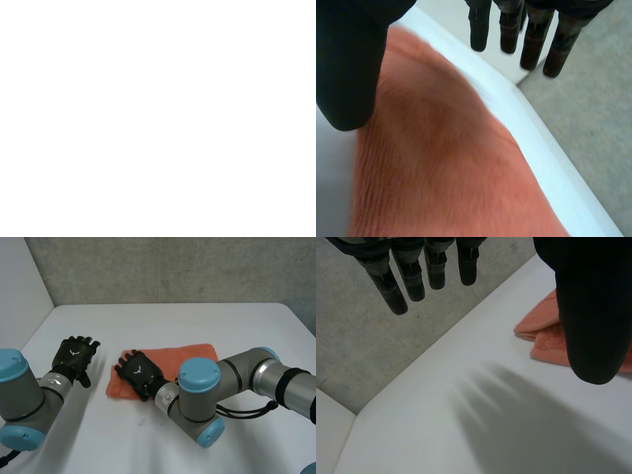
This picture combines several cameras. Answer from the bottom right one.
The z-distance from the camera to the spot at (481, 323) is 475mm.
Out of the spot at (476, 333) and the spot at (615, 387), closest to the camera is the spot at (615, 387).
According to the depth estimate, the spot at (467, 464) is 182mm from the camera.
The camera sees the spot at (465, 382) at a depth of 301mm.
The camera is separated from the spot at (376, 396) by 622mm.
